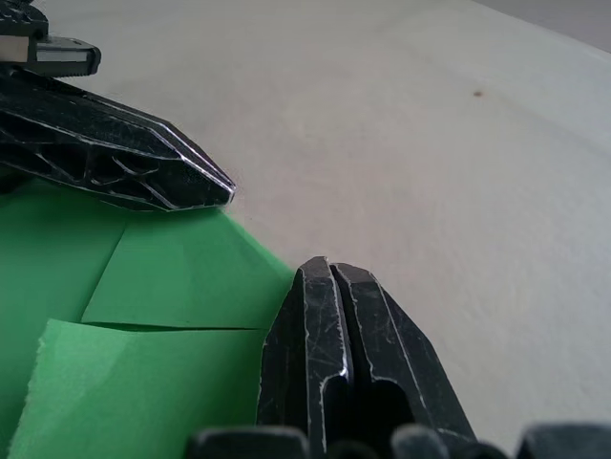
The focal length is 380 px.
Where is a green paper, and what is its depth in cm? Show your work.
Location: (187, 270)
Opposite edges: (107, 267), (289, 269)
Size in pixels = √((289 - 107)² + (269 - 267)²) = 182 px
True size ≈ 5.1 cm
Distance from the camera = focal length · true size / size in pixels = 380 · 5.1 / 182 = 10.6 cm
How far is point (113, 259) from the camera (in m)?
0.106
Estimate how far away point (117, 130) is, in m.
0.099
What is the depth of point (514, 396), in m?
0.085
